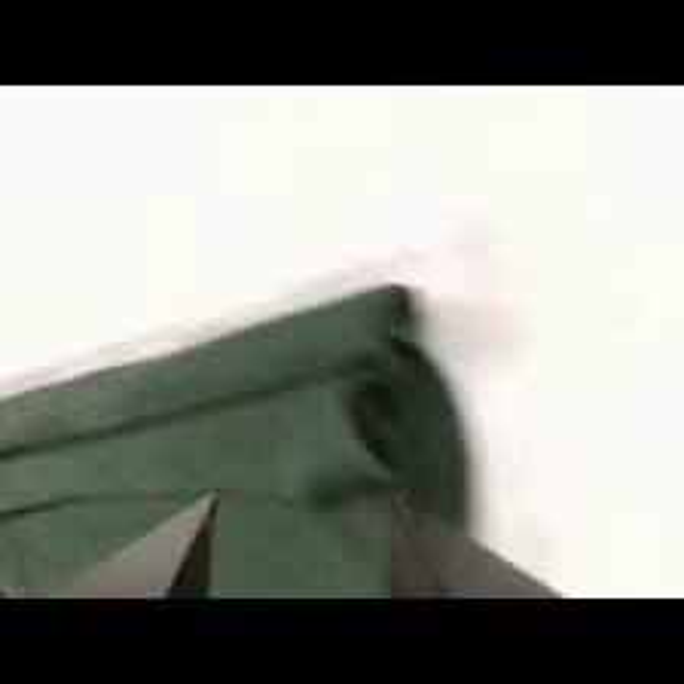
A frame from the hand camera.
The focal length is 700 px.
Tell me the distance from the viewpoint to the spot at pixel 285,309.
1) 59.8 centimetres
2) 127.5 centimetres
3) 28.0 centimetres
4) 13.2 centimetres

3)

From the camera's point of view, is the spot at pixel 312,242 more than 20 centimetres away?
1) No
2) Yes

2)

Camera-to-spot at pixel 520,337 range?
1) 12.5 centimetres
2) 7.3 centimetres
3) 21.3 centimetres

3)

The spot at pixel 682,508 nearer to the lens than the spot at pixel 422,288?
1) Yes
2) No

1)

